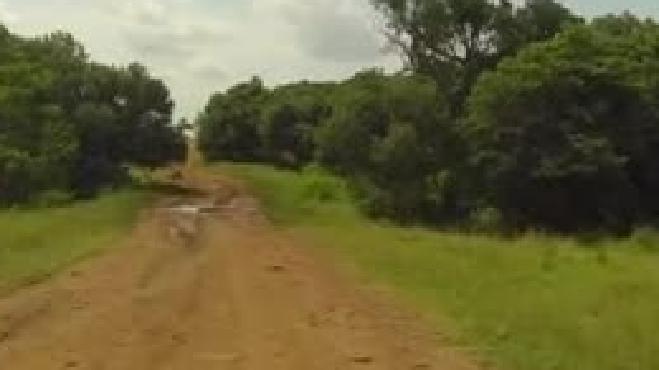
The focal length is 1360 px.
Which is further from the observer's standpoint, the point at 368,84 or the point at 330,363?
the point at 368,84

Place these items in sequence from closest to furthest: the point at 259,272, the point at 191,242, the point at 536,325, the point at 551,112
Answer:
the point at 536,325
the point at 259,272
the point at 191,242
the point at 551,112

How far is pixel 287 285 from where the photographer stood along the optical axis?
1535 centimetres

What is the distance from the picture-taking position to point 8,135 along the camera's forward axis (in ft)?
116

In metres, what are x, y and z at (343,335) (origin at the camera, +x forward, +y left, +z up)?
(11.14, -0.11, -1.24)

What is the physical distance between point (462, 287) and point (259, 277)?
2.59 m

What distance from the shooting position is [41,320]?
11495 millimetres

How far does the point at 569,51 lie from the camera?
45.4 m

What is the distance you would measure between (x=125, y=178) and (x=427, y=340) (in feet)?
136

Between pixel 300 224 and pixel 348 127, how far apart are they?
62.9ft

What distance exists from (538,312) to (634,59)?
121 feet

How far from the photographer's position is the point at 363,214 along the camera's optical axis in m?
43.9

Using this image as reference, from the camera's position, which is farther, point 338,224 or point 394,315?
point 338,224

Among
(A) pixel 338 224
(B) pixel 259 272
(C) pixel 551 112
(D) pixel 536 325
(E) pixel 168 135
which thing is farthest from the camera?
(E) pixel 168 135

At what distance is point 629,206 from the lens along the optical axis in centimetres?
4506

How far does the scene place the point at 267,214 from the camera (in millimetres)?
33921

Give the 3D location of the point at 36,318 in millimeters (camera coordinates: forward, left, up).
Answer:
(11653, 2549, -1160)

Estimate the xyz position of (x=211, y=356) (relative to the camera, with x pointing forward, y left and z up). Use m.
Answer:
(9.72, 0.85, -1.23)

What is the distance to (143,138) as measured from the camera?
195 feet

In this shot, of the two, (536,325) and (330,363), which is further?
(536,325)

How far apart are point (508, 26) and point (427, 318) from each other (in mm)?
49955

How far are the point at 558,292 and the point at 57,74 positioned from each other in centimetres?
3678

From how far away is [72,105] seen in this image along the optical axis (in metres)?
50.5
